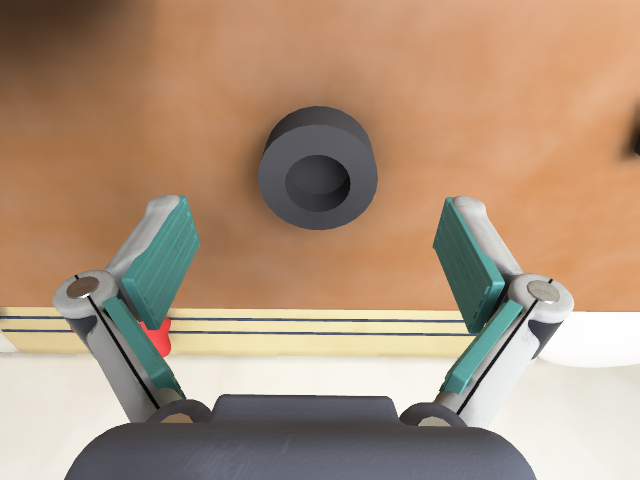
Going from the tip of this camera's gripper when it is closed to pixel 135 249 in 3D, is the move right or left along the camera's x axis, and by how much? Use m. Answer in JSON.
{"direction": "left", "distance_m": 0.054}

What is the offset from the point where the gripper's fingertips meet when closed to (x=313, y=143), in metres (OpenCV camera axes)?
(-0.002, -0.041, 0.037)

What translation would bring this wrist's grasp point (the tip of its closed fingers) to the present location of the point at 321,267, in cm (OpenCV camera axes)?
(0.3, 2.9, 13.2)

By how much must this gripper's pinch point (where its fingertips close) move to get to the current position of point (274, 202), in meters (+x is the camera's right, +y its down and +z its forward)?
(-0.025, -0.014, 0.061)

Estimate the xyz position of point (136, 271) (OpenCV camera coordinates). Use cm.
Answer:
(-5.2, 0.9, 9.8)

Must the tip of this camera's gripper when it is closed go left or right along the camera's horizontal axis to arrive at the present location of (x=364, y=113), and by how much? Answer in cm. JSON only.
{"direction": "right", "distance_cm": 2.6}

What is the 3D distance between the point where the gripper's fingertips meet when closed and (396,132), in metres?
0.09

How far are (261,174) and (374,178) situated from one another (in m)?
0.06

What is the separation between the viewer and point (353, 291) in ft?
0.94

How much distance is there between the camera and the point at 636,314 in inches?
44.09

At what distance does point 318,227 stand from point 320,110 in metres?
0.07

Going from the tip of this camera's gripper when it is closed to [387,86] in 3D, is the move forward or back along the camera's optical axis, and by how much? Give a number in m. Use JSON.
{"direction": "forward", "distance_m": 0.046}

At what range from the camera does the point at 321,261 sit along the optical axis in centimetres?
26.4

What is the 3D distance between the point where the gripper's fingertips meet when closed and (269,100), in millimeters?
89

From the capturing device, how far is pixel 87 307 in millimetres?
87

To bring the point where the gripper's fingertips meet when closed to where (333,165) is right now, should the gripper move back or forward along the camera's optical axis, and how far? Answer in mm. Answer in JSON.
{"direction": "forward", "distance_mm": 65}

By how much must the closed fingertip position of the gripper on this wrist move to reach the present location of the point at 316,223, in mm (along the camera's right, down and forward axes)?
(0, -2, 70)

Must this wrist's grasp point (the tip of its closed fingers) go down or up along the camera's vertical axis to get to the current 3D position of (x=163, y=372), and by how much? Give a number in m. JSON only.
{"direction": "down", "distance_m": 0.037}

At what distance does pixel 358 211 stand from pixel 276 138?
0.06 m

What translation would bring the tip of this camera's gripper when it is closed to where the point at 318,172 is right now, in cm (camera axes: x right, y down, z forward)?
(0.1, -3.2, 6.8)
